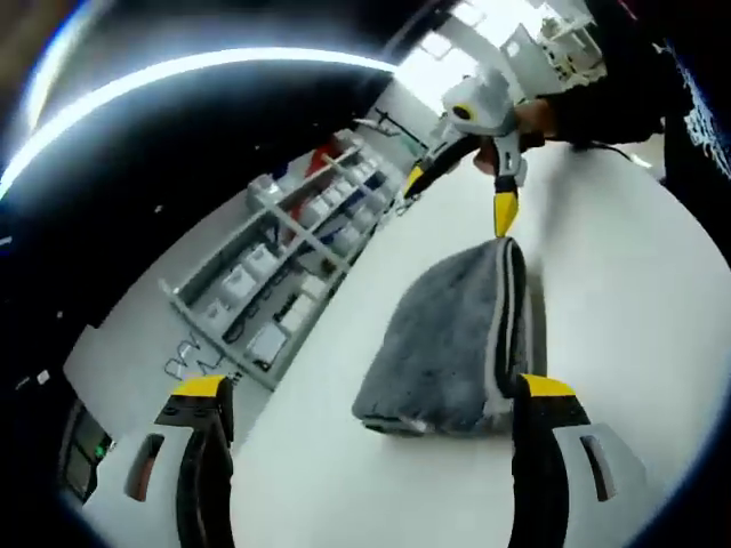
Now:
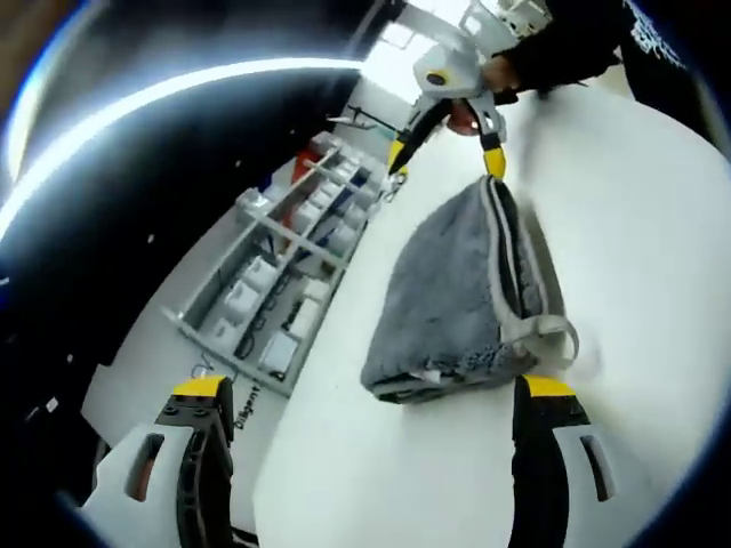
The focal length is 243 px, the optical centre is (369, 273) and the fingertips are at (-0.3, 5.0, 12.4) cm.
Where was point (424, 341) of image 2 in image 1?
[417, 395]
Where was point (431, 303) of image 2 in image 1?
[430, 354]
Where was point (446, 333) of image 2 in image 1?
[439, 390]
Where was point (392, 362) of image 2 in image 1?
[385, 405]
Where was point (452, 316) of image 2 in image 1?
[447, 375]
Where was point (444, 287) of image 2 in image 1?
[444, 343]
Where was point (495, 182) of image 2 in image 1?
[512, 246]
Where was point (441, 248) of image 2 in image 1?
[447, 300]
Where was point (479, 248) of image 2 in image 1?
[483, 316]
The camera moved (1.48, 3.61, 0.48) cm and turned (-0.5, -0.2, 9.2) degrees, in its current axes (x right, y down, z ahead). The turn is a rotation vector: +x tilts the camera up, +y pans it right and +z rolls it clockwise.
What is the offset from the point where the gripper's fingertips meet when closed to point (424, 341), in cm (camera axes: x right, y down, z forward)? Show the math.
Same point in image 1: (417, 395)
Lens distortion: too large to triangulate
Estimated depth ≈ 14.5 cm
Right of the camera ≈ 3.4 cm
Down from the camera ≈ 4.3 cm
From the fingertips = (right, down, depth) - fingertips = (3.4, 4.3, 14.5) - (-0.3, 5.0, 12.4) = (3.7, -0.7, 2.1) cm
Between the fingers? no
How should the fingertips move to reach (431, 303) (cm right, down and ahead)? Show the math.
Same point in image 1: (430, 354)
Lens distortion: too large to triangulate
Estimated depth ≈ 17.3 cm
Right of the camera = (x - centre x) * depth / focal length = (431 - 369) * 17.3 / 243 = 4.4 cm
Down from the camera = (y - centre y) * depth / focal length = (303 - 273) * 17.3 / 243 = 2.1 cm
From the fingertips = (right, down, depth) - fingertips = (4.4, 2.1, 17.3) - (-0.3, 5.0, 12.4) = (4.7, -2.9, 4.9) cm
Between the fingers? no
